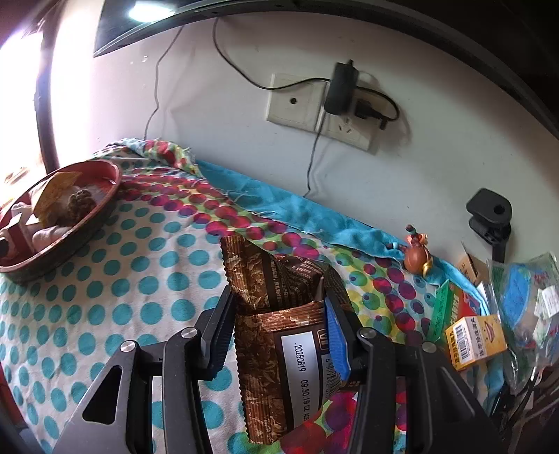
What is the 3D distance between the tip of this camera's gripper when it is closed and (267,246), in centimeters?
9.4

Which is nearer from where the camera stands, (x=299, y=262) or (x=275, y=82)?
(x=299, y=262)

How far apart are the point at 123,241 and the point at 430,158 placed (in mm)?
364

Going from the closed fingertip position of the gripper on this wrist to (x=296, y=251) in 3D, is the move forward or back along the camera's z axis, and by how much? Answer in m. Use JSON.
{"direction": "forward", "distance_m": 0.089}

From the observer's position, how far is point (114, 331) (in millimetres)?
122

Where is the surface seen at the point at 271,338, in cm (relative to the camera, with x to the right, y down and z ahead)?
(-0.4, 4.5, 8.9)

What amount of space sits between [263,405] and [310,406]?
0.071 ft

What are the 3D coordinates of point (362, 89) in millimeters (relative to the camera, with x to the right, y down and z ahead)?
(94, -166, 189)

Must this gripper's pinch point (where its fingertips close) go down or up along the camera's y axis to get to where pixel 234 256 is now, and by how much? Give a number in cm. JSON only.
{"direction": "up", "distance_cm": 2.7}

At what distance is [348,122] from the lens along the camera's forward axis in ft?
0.716

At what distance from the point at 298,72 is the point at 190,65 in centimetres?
18.4

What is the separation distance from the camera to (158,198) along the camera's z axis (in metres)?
0.251

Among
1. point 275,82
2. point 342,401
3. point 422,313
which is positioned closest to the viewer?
point 342,401

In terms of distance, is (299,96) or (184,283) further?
(299,96)

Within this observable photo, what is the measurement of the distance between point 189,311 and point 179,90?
0.345 metres

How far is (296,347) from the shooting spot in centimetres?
8.7

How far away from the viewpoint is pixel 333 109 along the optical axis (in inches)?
7.27

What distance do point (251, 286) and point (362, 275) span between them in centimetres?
14.4

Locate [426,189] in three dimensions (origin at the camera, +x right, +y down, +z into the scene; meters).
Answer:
(0.186, -0.060, 0.223)

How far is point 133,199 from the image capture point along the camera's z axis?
0.242 m

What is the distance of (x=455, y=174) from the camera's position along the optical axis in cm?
19.4

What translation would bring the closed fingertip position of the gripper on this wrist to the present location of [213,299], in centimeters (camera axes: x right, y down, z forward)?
(-5.5, 1.4, 3.6)

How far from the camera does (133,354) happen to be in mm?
56

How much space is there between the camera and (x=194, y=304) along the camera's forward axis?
0.158 m

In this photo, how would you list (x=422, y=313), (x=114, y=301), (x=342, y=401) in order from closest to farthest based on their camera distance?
(x=342, y=401), (x=114, y=301), (x=422, y=313)

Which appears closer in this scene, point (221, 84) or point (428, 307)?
point (428, 307)

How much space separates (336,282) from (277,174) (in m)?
0.218
